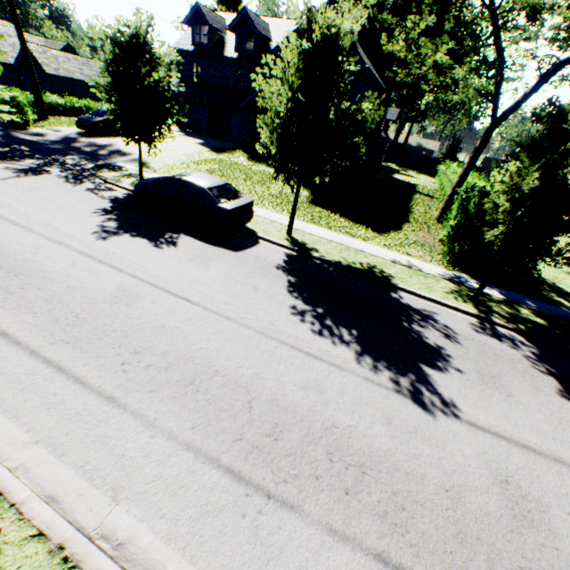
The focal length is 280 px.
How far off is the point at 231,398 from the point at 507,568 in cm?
409

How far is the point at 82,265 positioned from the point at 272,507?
6929mm

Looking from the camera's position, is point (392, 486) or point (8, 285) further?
point (8, 285)

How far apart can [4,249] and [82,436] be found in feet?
20.2

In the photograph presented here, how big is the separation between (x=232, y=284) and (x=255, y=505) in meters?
5.15

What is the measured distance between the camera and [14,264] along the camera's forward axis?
263 inches

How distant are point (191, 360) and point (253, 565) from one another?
306 cm

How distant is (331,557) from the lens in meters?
3.21

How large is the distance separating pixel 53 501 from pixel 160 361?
222 centimetres

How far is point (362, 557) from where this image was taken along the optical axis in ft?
10.7

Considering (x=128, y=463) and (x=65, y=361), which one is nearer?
(x=128, y=463)

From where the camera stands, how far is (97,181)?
13203mm

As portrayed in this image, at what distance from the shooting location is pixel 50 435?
3738 mm

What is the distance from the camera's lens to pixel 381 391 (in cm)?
547

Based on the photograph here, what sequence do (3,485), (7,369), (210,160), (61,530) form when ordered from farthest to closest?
(210,160) → (7,369) → (3,485) → (61,530)

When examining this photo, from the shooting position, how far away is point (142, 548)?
9.82 ft

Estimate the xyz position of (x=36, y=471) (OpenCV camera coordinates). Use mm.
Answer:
(-2956, 2216, 3385)

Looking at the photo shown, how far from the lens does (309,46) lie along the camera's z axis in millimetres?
8078

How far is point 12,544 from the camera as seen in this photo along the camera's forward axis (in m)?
2.76

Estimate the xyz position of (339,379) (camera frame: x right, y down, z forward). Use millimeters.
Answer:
(1062, 1838, 5523)

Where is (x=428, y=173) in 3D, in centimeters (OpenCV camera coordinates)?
(2120, -1647, 4200)

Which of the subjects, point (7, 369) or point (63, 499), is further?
point (7, 369)

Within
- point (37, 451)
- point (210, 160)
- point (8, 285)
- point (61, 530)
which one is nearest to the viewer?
point (61, 530)
